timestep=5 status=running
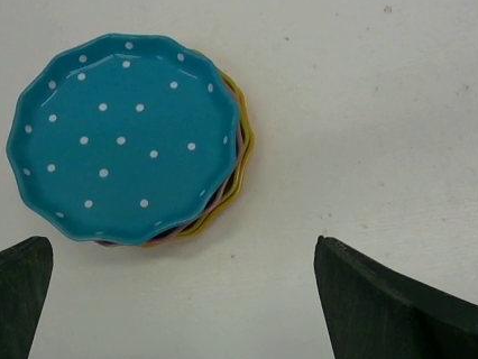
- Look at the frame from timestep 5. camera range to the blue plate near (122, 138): 14.7 inches
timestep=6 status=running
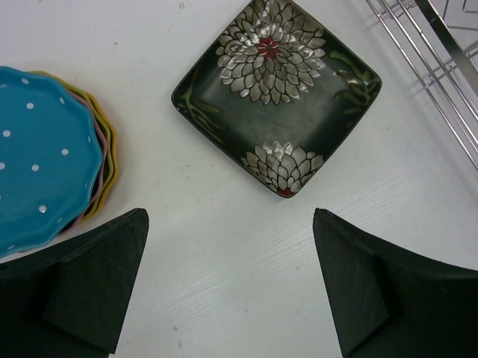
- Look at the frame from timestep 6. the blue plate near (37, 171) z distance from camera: 11.8 inches
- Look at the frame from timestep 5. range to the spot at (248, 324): 15.0 inches
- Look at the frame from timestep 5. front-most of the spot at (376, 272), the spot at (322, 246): the spot at (376, 272)
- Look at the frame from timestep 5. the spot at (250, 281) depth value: 15.3 inches
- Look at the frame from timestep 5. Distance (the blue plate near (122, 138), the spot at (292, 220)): 6.5 inches
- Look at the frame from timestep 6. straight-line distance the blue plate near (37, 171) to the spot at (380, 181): 15.9 inches
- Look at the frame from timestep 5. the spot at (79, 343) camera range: 15.7 inches
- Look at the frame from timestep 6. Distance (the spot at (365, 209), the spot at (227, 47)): 10.6 inches
